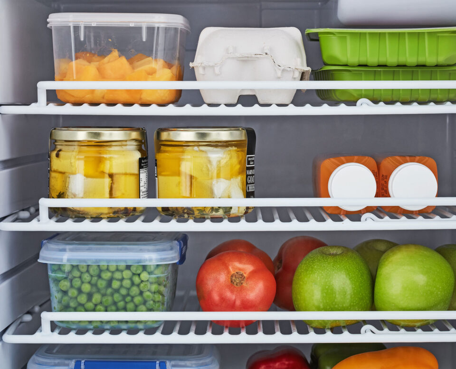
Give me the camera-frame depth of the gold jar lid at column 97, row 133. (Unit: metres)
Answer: Roughly 0.689m.
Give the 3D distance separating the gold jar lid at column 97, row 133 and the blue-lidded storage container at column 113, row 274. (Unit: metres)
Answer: Roughly 0.136m.
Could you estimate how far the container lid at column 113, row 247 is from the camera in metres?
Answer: Roughly 0.715m.
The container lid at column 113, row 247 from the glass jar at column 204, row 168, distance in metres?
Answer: Roughly 0.120m.
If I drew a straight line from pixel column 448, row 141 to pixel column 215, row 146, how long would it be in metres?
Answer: Roughly 0.292m.
